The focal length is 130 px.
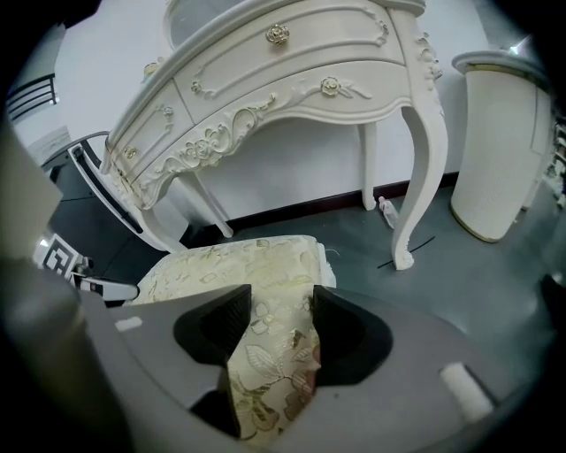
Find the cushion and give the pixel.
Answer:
(230, 270)

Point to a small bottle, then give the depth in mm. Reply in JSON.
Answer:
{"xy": [386, 213], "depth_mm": 609}

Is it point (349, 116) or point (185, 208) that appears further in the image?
point (185, 208)

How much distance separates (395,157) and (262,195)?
0.783 meters

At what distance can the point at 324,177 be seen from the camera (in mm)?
679

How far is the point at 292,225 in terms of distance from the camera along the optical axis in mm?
841

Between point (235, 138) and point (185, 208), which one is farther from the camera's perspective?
point (185, 208)

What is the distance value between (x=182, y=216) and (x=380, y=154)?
1.237m

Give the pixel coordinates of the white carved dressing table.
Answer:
[265,88]

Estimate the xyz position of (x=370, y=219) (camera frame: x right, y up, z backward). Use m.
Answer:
(0.480, 0.022, -0.644)

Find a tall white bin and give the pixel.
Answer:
[504, 150]

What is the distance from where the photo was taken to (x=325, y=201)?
2.526 feet

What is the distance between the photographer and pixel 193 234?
2.633 feet

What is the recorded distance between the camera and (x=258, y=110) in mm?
178

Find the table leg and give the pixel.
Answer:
(415,177)

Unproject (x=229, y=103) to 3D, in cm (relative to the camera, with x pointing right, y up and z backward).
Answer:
(-9.0, 20.7, -17.4)

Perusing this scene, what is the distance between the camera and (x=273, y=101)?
0.166 metres

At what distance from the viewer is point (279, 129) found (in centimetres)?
53.4

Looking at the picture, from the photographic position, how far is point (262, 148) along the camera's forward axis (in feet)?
1.975

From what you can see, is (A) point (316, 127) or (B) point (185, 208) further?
(B) point (185, 208)

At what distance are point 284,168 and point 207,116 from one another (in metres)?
0.509

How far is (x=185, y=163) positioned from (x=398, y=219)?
1.989 feet
